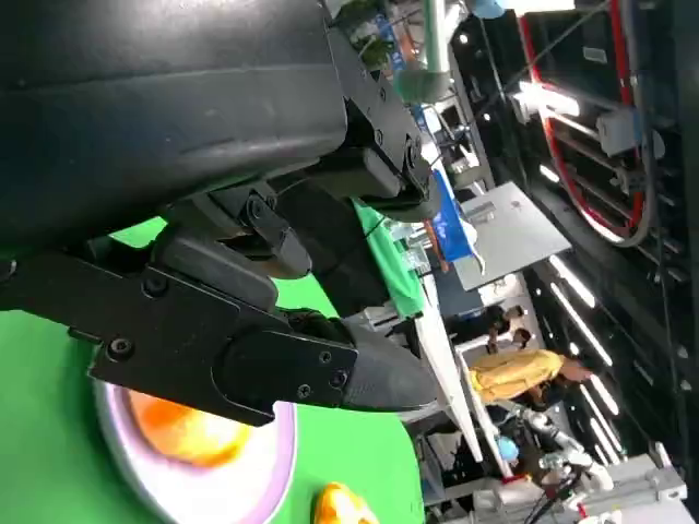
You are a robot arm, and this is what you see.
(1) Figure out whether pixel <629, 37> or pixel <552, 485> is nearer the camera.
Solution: pixel <552, 485>
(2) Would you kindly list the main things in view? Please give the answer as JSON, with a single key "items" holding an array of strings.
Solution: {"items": ["black robot gripper", "green surface", "plate with a purple rim", "orange and yellow item on the plate", "orange and yellow item beside the plate", "person in yellow", "ceiling lights", "red tubing or cable overhead"]}
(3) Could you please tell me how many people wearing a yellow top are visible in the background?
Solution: Just one person
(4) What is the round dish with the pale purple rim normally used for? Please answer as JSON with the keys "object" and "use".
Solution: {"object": "plate", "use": "holding or serving food"}
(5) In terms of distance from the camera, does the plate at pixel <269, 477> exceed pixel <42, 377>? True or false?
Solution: True.
